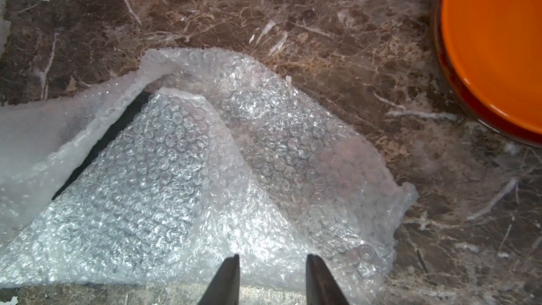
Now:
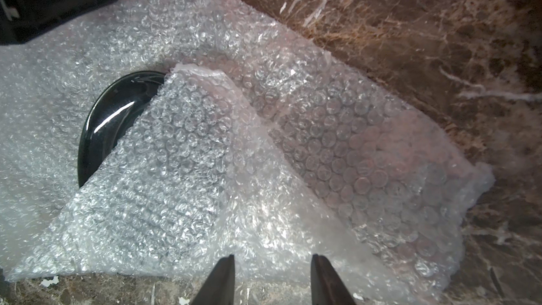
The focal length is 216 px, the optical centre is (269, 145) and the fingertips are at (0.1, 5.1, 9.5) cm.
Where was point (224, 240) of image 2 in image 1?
[196, 247]
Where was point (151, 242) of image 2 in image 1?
[126, 250]
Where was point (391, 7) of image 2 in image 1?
[337, 44]
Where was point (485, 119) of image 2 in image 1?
[407, 131]
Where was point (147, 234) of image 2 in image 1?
[122, 242]
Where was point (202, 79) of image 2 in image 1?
[184, 101]
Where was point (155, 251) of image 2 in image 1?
[129, 258]
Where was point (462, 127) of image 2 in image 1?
[391, 138]
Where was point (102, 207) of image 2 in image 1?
[77, 216]
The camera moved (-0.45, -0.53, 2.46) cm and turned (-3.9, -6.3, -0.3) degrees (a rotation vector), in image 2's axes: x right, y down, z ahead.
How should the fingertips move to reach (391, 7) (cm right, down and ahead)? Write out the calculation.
In image 1: (337, 44)
Lens distortion: small
Corrected for the turn = (337, 44) rotated by (3.9, 6.3, 0.3) degrees = (368, 21)
Parallax in x = 368 - 391 = -23 px
Pixels from centre = 368 - 269 = 99 px
Depth = (focal length * move right - pixels from centre * move ahead) / parallax = (216 * (-0.45) - 99 * 2.46) / (-23) = (-97.2 - 243.54) / (-23) = -340.74 / (-23) = 14.8 cm
Right of the camera ~ 8.4 cm
Down from the camera ~ -8.8 cm
Offset = (right, down, depth) - fingertips = (8.4, -8.8, 14.8) - (0.1, 5.1, 9.5) = (8.3, -13.9, 5.3) cm
If I closed now, would that point be between the fingertips? no
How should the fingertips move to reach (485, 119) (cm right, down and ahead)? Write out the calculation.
In image 1: (407, 131)
Lens distortion: small
Corrected for the turn = (407, 131) rotated by (3.9, 6.3, 0.3) degrees = (444, 115)
Parallax in x = 444 - 485 = -41 px
Pixels from centre = 444 - 269 = 175 px
Depth = (focal length * move right - pixels from centre * move ahead) / parallax = (216 * (-0.45) - 175 * 2.46) / (-41) = (-97.2 - 430.5) / (-41) = -527.7 / (-41) = 12.9 cm
Right of the camera = (x - centre x) * depth / focal length = (485 - 269) * 12.9 / 216 = 12.9 cm
Down from the camera = (y - centre y) * depth / focal length = (119 - 145) * 12.9 / 216 = -1.6 cm
Offset = (right, down, depth) - fingertips = (12.9, -1.6, 12.9) - (0.1, 5.1, 9.5) = (12.8, -6.7, 3.4) cm
If I closed now, would that point be between the fingertips? no
